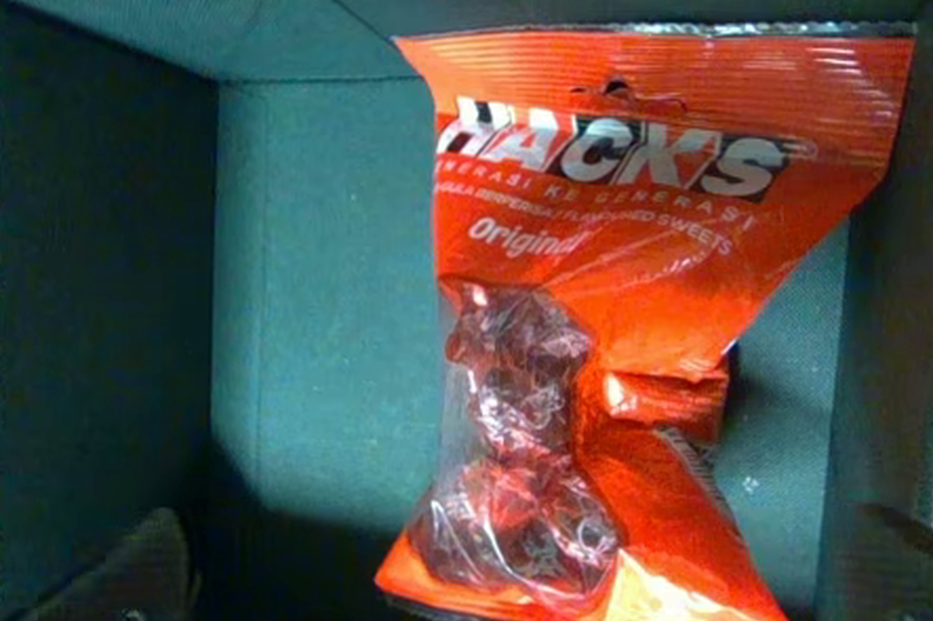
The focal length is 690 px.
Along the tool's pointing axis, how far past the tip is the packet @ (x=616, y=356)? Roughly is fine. 6 cm
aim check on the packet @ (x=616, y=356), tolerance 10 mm no
